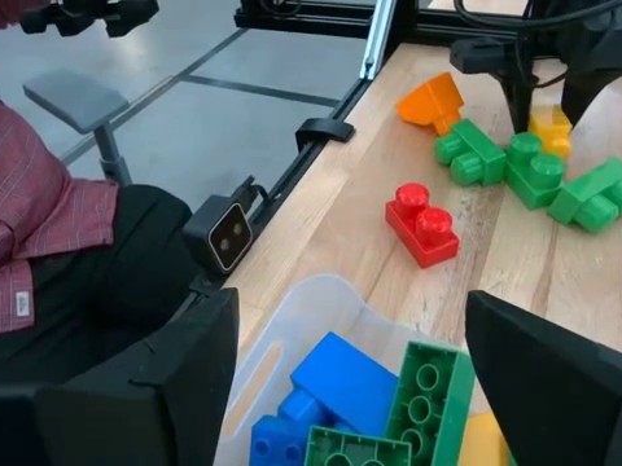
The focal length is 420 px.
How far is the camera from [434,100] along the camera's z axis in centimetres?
40.5

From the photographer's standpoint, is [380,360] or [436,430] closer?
[436,430]

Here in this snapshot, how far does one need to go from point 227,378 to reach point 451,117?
0.39m

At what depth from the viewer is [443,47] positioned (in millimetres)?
561

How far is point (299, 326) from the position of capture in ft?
0.79

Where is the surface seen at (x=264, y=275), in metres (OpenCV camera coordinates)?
(-0.037, 0.034, 0.339)

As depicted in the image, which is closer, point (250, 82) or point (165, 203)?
point (165, 203)

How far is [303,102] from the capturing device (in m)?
2.04

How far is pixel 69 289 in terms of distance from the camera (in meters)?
0.59

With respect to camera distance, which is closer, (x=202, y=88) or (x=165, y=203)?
(x=165, y=203)

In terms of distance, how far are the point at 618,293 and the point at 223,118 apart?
1936 mm

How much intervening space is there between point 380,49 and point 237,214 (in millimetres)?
328

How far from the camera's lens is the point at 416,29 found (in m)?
0.57

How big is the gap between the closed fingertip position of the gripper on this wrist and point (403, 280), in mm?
220

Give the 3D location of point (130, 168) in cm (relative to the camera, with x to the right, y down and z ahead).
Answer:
(-78.7, -27.9, 182.2)

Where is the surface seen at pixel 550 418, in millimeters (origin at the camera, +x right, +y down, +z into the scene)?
(42, 33, 73)

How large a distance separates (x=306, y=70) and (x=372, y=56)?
1.86 m

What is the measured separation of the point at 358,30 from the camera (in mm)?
613

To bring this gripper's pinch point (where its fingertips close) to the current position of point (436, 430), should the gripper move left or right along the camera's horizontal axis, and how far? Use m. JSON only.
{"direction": "right", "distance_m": 0.049}

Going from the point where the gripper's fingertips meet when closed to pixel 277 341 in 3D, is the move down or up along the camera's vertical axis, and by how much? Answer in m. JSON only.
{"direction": "down", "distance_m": 0.039}

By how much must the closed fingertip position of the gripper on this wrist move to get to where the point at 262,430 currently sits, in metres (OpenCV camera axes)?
(-0.036, 0.081, 0.101)

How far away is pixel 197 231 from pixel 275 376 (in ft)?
0.41

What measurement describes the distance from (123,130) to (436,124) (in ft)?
6.51

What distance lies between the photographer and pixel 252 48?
2.52m

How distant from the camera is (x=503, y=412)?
0.09 meters

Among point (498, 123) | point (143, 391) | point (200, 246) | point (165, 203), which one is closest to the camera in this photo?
point (143, 391)

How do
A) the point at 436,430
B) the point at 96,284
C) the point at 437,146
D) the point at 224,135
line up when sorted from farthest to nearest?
the point at 224,135 > the point at 96,284 > the point at 437,146 > the point at 436,430
